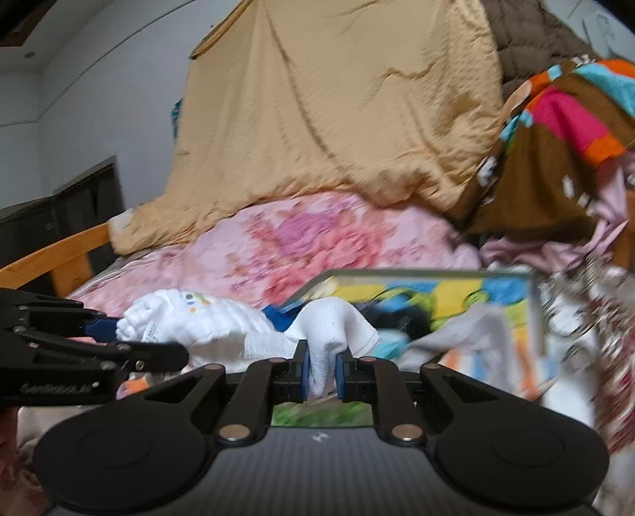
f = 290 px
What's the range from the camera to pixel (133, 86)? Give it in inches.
43.1 inches, roughly.
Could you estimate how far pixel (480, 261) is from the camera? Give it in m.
0.453 metres.
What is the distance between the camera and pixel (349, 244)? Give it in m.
The depth is 0.588 metres.
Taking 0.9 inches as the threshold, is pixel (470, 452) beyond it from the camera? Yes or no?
yes
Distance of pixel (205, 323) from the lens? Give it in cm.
Close to 19.8 centimetres.
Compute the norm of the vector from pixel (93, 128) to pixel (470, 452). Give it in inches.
My estimate is 81.8 inches.
